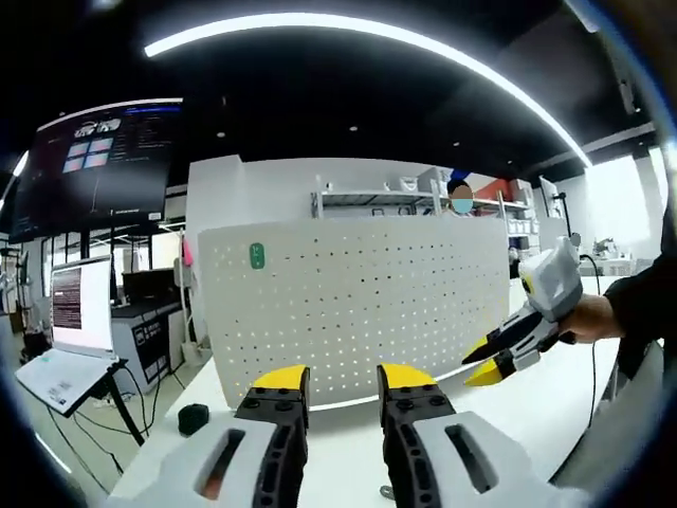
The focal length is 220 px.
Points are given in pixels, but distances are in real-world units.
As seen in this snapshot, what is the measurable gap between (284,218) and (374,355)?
2.679 meters

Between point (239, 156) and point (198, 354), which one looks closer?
point (198, 354)

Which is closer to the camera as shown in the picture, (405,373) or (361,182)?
(405,373)

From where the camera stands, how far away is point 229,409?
0.355m

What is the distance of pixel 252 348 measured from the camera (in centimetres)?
36.0

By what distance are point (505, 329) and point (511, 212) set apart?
16.250 ft

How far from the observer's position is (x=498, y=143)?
258.2 cm

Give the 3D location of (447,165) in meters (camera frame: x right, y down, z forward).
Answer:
(1.869, -1.655, 3.356)

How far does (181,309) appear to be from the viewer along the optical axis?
2.062 m

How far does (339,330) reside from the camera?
390mm

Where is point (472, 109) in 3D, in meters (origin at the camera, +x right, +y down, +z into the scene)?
(1.639, -1.882, 1.966)

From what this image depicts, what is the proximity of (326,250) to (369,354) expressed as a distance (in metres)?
0.212

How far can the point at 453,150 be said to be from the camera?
2909mm

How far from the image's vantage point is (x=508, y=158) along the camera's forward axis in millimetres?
2971

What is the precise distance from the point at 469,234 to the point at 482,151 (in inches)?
142.61

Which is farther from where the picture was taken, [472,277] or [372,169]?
[372,169]

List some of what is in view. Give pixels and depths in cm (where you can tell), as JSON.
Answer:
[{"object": "laptop", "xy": [73, 340]}, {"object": "white desk", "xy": [349, 445], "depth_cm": 26.9}]

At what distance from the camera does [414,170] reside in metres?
3.378
